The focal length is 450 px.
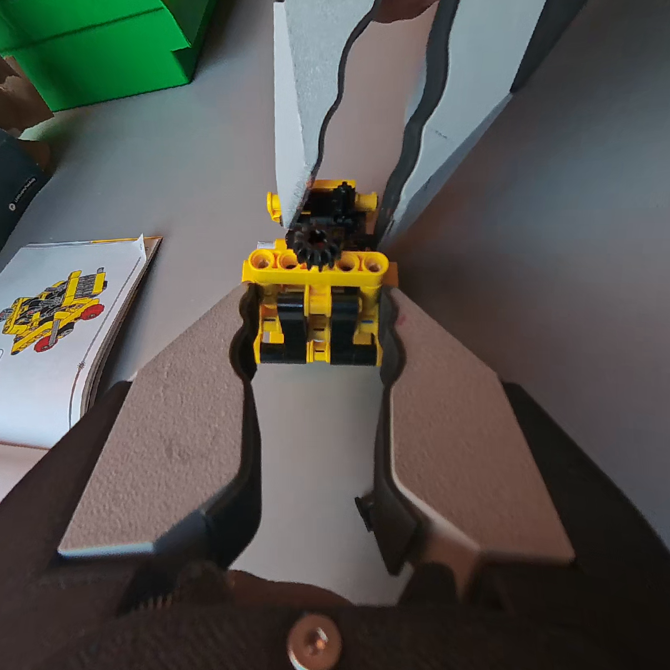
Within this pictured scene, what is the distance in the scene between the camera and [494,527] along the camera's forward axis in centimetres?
6.7

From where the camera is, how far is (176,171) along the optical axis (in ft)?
0.88

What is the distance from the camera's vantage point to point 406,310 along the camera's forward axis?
11.8 centimetres

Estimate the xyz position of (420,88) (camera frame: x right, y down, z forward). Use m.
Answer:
(0.033, -0.096, 0.175)

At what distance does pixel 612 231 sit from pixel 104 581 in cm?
20.1

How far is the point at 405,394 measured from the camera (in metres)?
0.09

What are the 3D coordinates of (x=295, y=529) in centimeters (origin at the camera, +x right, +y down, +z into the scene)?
(-1.4, 7.0, 16.2)

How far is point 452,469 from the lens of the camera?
0.247 feet

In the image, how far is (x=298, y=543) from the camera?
0.524 ft

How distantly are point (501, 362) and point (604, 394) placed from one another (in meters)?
0.03

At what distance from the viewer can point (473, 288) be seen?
186mm

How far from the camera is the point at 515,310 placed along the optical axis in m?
0.18

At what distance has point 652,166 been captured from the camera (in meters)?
0.19

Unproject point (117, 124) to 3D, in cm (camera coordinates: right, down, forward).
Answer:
(-15.2, -14.7, 30.6)
